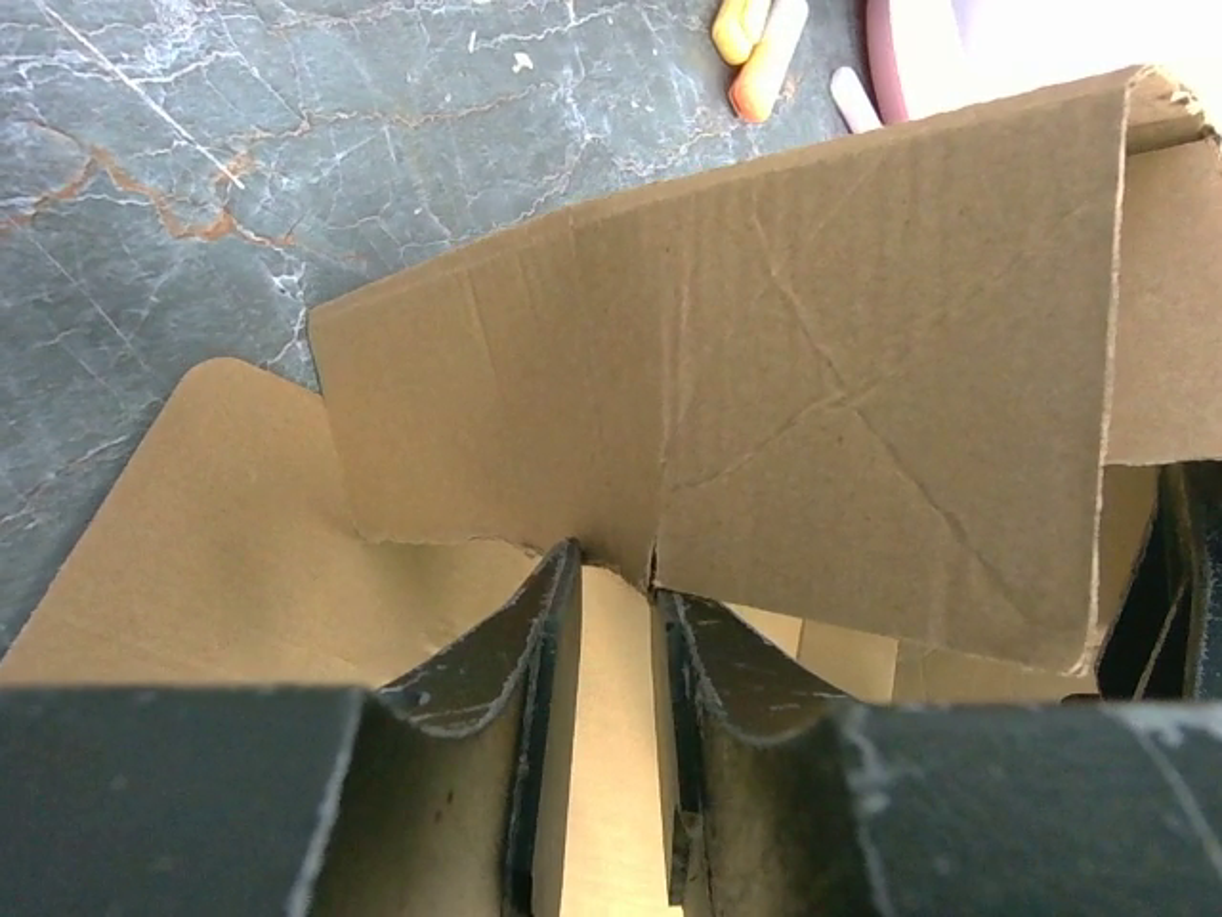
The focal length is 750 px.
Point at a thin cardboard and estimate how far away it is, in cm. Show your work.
Location: (863, 325)
Endpoints: (742, 166), (855, 628)
Apparent span = √((855 - 742)² + (628 - 166)²) = 476 px
Real span ≈ 6.7 cm
Distance from the camera = focal length · real span / apparent span = 750 · 6.7 / 476 = 10.6 cm
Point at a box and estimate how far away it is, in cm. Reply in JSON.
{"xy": [842, 386], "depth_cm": 10.1}
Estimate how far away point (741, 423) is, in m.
0.113
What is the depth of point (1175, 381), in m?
0.104
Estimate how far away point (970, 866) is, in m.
0.030
